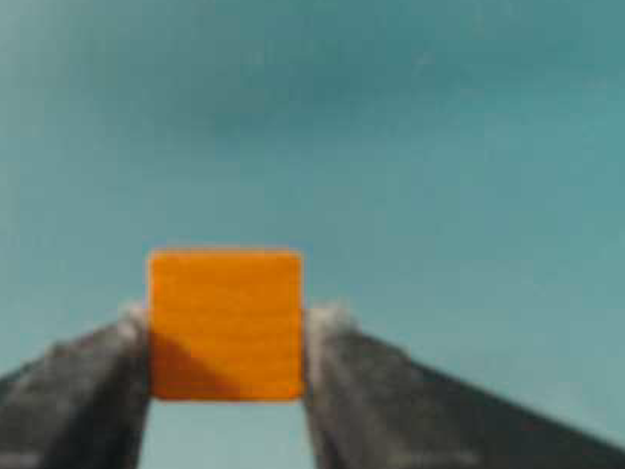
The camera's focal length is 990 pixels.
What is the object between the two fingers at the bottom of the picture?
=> It is an orange block with a square face.
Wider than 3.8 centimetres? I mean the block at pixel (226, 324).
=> no
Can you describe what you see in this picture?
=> I see an orange block between my two dark gripper fingers, in front of a plain, blurry blue-green surface.
